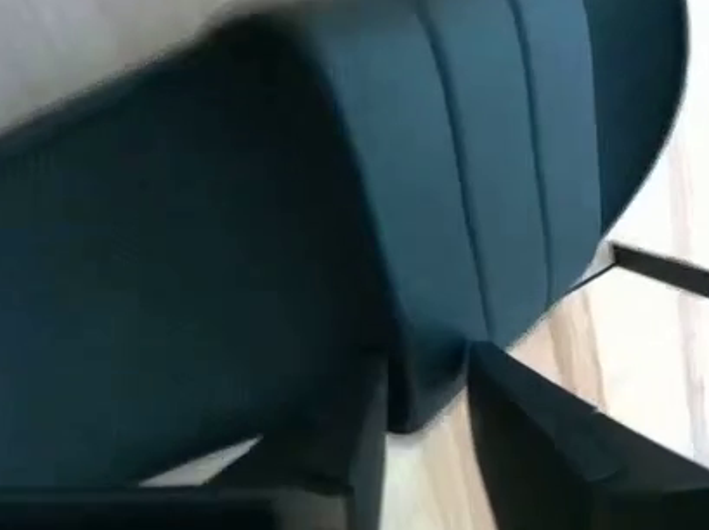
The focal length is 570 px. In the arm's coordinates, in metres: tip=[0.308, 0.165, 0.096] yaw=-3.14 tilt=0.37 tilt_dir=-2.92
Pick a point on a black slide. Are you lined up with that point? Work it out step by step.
Black slide: at (51, 347)
Where the gripper would land: (434, 357)
Error right in the image ≈ -0.074 m
Error up in the image ≈ -0.004 m
Image right, in the arm's axes = (cos(yaw), sin(yaw)) = (cos(-3.14), sin(-3.14)) = (-1.000, -0.002)
Image up, in the arm's axes = (-sin(yaw), cos(yaw)) = (0.002, -1.000)
Move = error right × image right + error up × image up = -0.074 × (-1.000, -0.002) + (-0.004) × (0.002, -1.000) = (0.074, 0.004) m
New position = tip + move = (0.308, 0.165) + (0.074, 0.004) = (0.382, 0.169) m
Distance to move = √(0.074² + 0.004²) = 0.074 m
Lined up (within 0.02 m)? 0.074 ≥ 0.02, so no
